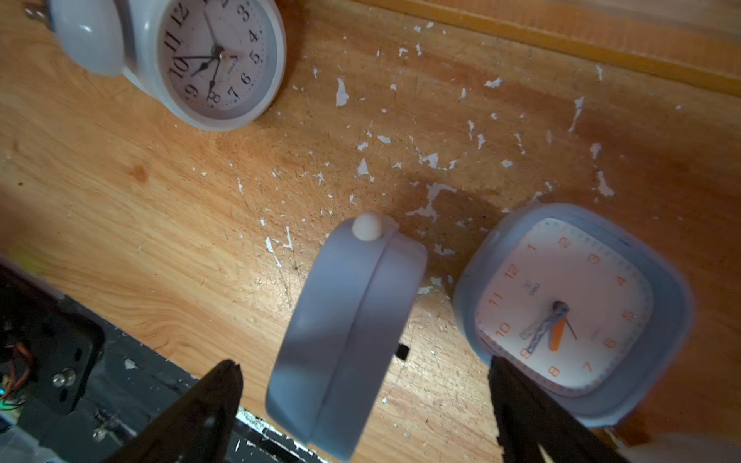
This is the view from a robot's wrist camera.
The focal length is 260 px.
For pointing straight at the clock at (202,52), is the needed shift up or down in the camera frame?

up

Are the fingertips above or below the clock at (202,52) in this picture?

below

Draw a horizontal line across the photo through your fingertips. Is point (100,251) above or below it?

above

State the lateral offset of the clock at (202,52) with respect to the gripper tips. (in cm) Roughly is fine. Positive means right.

-9

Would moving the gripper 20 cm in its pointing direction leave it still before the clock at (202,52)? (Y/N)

N

